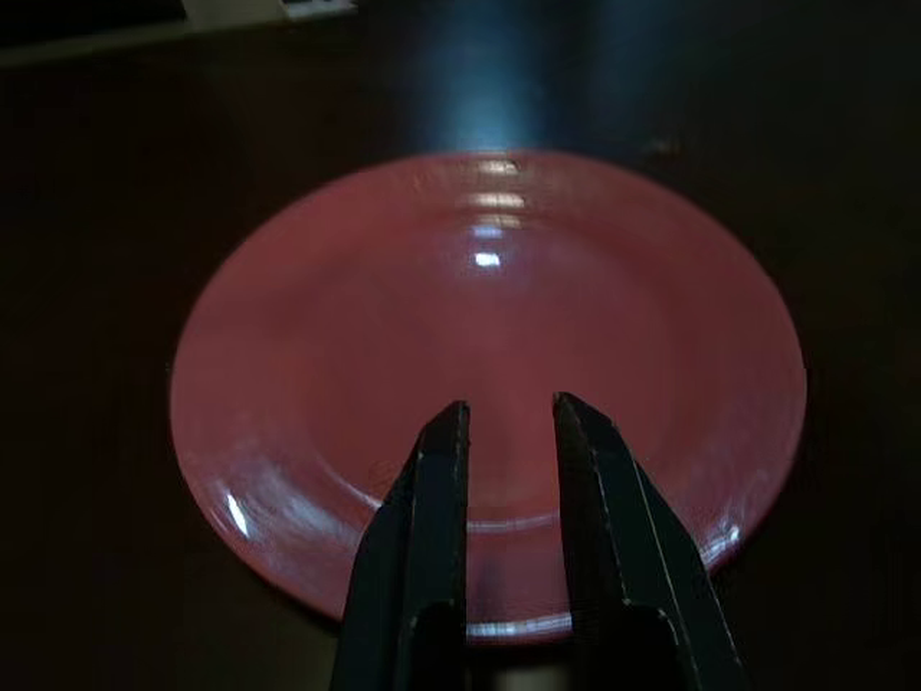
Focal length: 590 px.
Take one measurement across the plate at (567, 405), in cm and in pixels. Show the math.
Physical size ≈ 19.9 cm
Opposite edges: (181, 340), (796, 444)
Apparent size = √((796 − 181)² + (444 − 340)²) = 624 px
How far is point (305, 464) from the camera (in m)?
0.183
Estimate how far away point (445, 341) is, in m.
0.220
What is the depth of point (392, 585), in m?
0.070
